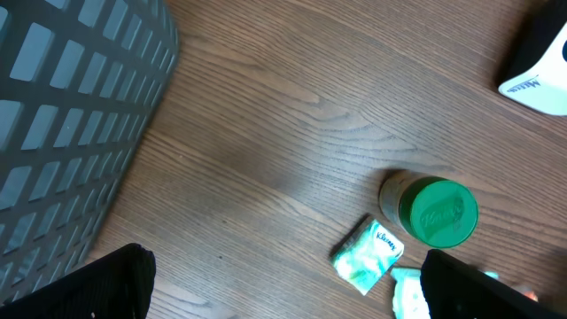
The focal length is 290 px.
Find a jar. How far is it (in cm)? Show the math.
Location: (428, 204)
Edges: (413, 236), (443, 178)
Apparent size = √((443 - 413)² + (236 - 178)²) = 65 px
Actual size ≈ 6.1 cm
Distance from the camera = focal length · actual size / apparent size = 290 · 6.1 / 65 = 27.2 cm
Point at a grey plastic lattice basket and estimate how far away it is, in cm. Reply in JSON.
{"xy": [89, 50], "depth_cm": 16.2}
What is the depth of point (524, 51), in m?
0.320
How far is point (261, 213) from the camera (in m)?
0.347
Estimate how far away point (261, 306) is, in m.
0.356
